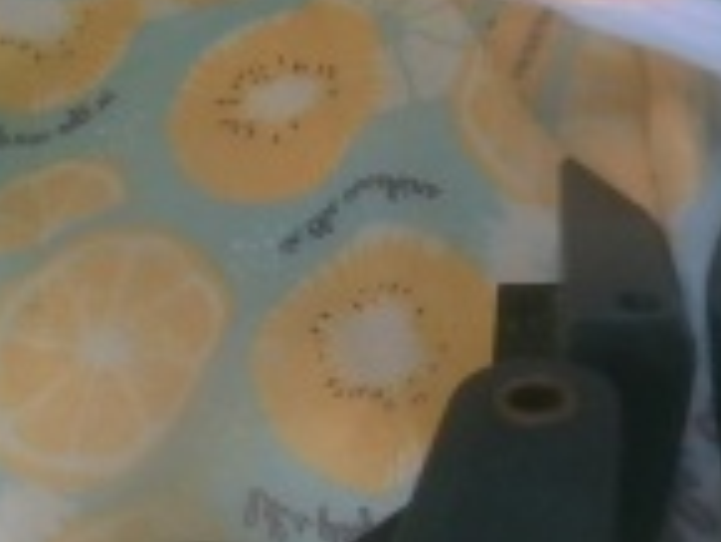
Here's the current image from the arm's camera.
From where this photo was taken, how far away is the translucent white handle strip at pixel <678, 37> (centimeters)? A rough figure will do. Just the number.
9

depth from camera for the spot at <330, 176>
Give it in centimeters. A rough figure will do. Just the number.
16

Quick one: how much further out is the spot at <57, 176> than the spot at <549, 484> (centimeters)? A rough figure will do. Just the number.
12

